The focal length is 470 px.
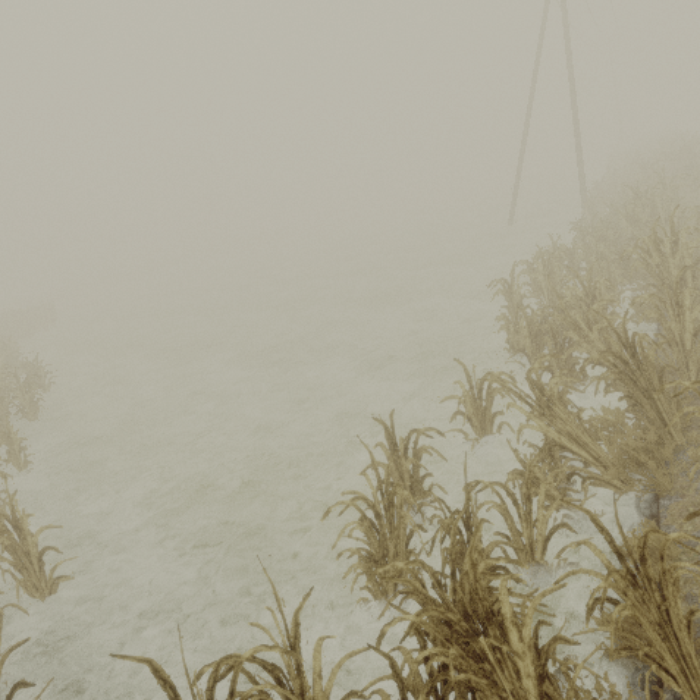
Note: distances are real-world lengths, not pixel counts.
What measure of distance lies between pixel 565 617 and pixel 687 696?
164cm

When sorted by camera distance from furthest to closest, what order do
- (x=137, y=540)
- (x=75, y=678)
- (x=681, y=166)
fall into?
(x=681, y=166)
(x=137, y=540)
(x=75, y=678)

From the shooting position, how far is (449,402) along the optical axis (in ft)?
29.7

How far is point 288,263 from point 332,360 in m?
28.9

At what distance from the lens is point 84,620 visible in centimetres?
550

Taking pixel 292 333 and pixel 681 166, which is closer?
pixel 292 333

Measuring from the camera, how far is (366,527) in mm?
4239

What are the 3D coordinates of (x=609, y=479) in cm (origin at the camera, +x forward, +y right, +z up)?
(499, 277, -138)

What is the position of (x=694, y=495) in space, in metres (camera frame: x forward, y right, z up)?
(4.43, 3.27, -1.38)

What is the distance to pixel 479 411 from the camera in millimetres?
6448

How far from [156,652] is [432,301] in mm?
13791

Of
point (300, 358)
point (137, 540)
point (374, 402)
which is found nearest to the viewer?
point (137, 540)

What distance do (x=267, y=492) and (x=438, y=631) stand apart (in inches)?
210

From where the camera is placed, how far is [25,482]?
9.56m

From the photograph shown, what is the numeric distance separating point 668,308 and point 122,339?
24.2m

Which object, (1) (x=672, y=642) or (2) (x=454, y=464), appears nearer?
(1) (x=672, y=642)

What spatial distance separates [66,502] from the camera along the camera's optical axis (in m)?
8.41

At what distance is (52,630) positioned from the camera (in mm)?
5418

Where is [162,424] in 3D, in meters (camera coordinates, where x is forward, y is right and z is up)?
(11.54, -4.65, -1.86)

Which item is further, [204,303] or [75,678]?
[204,303]

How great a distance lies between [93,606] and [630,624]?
582 centimetres
